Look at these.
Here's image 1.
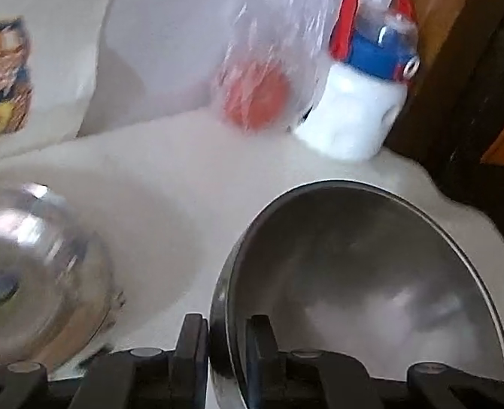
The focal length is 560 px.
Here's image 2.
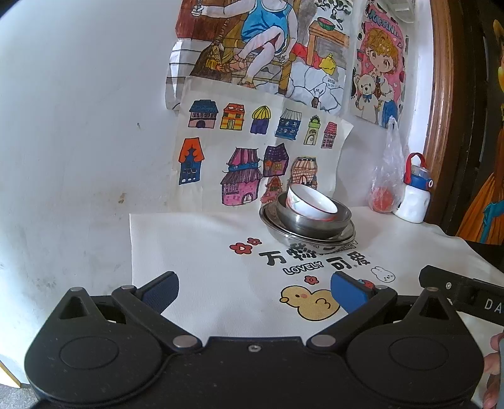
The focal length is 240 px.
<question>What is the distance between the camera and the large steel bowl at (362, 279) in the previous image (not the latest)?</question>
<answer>The distance from the camera to the large steel bowl at (362, 279) in the previous image (not the latest) is 8.3 inches.</answer>
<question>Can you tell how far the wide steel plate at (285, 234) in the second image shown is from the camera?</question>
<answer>The depth of the wide steel plate at (285, 234) in the second image shown is 12.7 inches.</answer>
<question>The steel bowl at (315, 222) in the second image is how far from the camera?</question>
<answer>By my estimate, the steel bowl at (315, 222) in the second image is 12.9 inches from the camera.</answer>
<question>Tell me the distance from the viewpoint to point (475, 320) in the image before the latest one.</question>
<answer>The distance from the camera to point (475, 320) in the image before the latest one is 8.0 inches.</answer>
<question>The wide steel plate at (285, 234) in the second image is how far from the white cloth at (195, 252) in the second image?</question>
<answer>The actual distance between the white cloth at (195, 252) in the second image and the wide steel plate at (285, 234) in the second image is close to 4.9 inches.</answer>
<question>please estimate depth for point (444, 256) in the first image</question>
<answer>The range from the camera to point (444, 256) in the first image is 8.2 inches.</answer>
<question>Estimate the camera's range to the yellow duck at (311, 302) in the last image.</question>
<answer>Looking through the camera, the yellow duck at (311, 302) in the last image is about 9.5 inches away.</answer>
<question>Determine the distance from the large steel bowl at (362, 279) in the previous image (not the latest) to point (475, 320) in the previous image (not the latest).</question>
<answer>The actual distance between the large steel bowl at (362, 279) in the previous image (not the latest) and point (475, 320) in the previous image (not the latest) is close to 1.9 inches.</answer>
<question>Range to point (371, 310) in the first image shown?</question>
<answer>The estimated depth of point (371, 310) in the first image shown from the camera is 8.2 inches.</answer>
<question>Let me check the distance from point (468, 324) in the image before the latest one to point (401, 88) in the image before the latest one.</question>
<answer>Taking depth into account, point (468, 324) in the image before the latest one and point (401, 88) in the image before the latest one are 14.9 inches apart.</answer>
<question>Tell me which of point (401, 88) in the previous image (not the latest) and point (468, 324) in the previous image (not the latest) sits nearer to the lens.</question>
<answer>Of the two, point (401, 88) in the previous image (not the latest) and point (468, 324) in the previous image (not the latest), the one nearest the camera is point (468, 324) in the previous image (not the latest).</answer>
